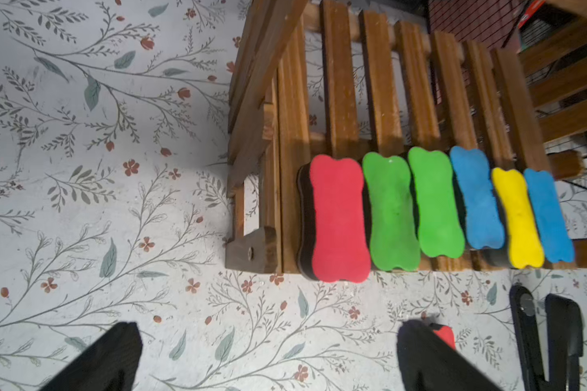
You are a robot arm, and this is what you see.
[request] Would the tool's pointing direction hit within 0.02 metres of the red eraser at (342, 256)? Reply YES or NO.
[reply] NO
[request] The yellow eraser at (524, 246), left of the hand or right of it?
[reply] right
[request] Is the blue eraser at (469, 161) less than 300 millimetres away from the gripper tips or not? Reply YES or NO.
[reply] YES
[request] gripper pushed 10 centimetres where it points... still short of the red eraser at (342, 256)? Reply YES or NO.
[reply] NO
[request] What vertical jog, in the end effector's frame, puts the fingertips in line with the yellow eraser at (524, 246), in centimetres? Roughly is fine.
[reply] down: 4
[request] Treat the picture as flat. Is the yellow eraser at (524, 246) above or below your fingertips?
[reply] above
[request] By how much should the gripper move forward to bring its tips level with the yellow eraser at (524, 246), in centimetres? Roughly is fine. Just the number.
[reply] 9
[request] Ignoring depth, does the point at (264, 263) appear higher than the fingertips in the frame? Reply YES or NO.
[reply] YES
